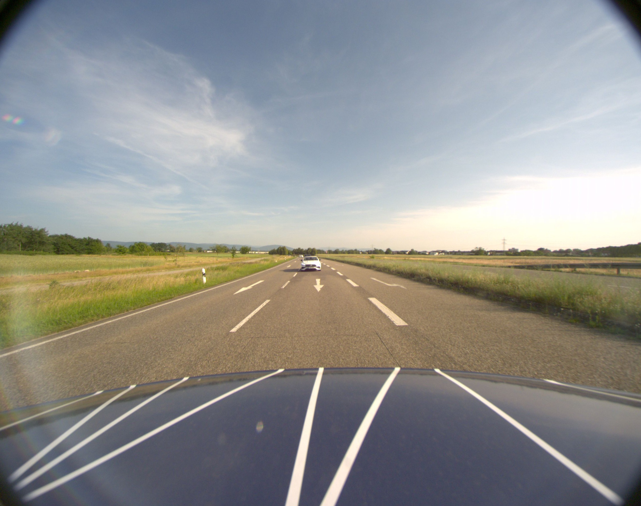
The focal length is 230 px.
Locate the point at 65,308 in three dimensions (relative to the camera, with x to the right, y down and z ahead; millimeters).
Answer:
(-8768, 1805, 7715)

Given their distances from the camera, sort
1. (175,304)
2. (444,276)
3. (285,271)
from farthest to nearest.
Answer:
(285,271)
(444,276)
(175,304)

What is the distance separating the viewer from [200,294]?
34.4ft

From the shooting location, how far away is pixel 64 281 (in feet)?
61.6

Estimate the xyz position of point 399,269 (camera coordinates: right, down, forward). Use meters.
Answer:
(5.66, 1.00, 16.42)

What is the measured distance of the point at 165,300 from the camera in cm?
862

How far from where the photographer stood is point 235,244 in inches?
2720

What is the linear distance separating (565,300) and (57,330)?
12.0 m

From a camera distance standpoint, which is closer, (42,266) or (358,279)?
(358,279)

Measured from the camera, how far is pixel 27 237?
7906 centimetres

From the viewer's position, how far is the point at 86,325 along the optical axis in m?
5.74

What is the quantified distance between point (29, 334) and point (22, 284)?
19.7 m

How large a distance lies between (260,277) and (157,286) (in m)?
6.64

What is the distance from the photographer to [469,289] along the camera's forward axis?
27.7ft

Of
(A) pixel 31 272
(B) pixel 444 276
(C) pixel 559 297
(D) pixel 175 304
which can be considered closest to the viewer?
(C) pixel 559 297

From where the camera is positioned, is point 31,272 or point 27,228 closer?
point 31,272

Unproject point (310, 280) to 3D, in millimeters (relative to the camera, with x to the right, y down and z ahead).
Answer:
(-705, 1592, 14253)

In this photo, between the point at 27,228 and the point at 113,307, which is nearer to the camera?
the point at 113,307

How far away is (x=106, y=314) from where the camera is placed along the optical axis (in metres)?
6.50

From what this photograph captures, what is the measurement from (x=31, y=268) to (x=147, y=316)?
32898 mm

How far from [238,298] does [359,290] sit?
5133 mm

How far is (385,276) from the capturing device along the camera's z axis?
50.4 ft

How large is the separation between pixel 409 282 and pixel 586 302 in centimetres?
703
